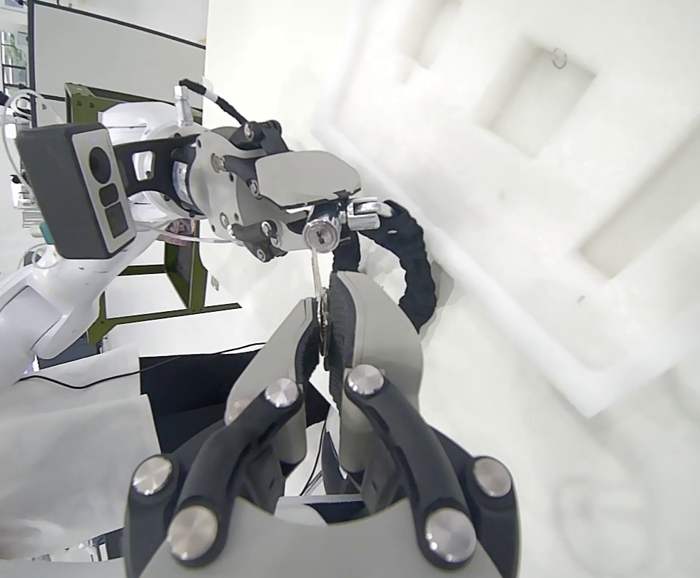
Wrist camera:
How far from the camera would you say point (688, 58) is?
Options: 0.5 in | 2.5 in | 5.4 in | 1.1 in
5.4 in

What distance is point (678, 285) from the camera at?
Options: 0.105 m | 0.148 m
0.148 m

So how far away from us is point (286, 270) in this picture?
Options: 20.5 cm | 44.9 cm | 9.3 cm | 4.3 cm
44.9 cm

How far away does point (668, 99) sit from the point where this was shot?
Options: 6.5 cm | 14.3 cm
14.3 cm

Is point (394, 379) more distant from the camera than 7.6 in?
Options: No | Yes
No

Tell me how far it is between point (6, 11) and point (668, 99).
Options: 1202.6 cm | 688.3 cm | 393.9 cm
688.3 cm

